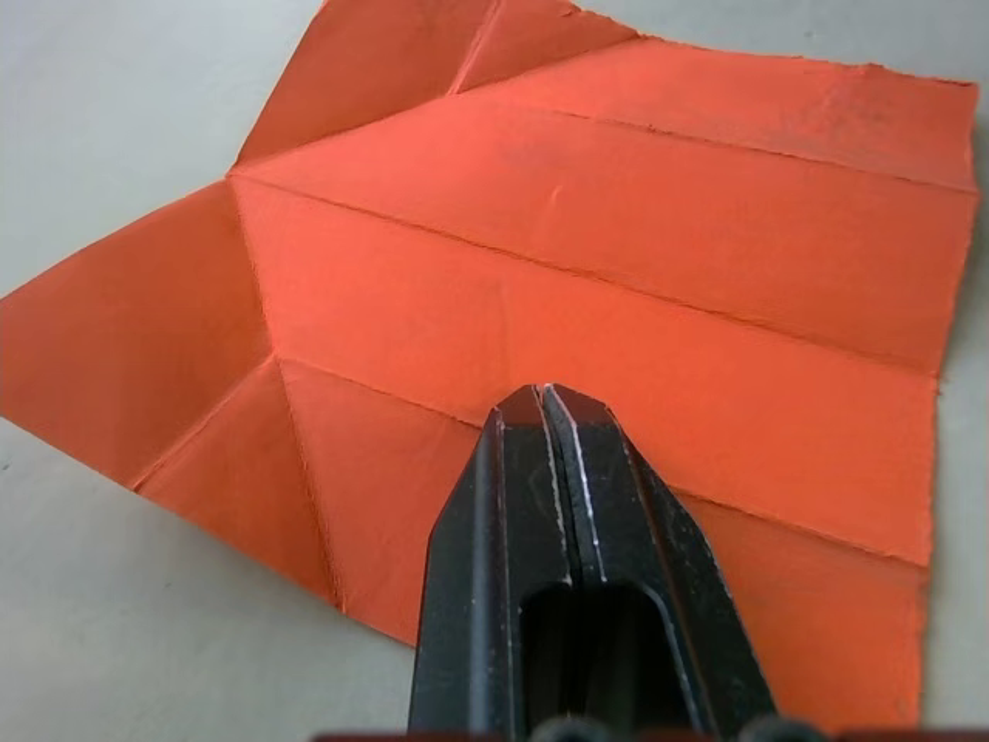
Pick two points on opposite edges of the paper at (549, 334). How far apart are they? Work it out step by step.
Physical size ≈ 15.3 cm
Edge pixels: (97, 242), (934, 413)
Apparent size = sqrt((934 - 97)^2 + (413 - 242)^2) = 854 px
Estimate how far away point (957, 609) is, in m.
0.086
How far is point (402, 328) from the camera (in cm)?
11.2
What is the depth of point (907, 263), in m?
0.107
